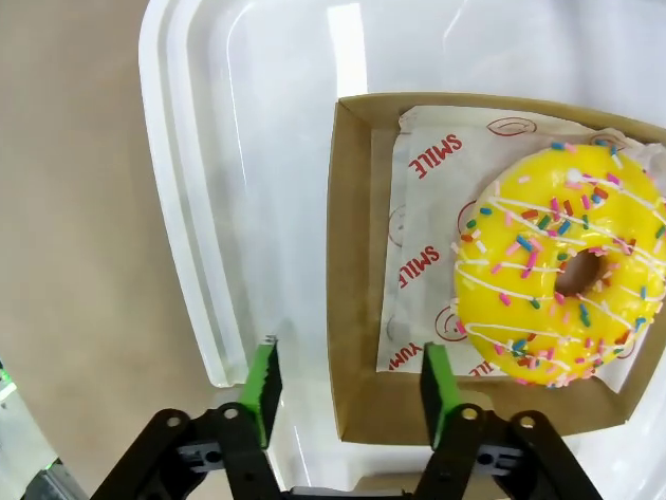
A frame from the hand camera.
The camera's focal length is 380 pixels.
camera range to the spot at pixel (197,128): 12.2 centimetres
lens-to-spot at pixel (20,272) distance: 18.9 centimetres
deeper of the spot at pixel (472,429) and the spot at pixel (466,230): the spot at pixel (466,230)
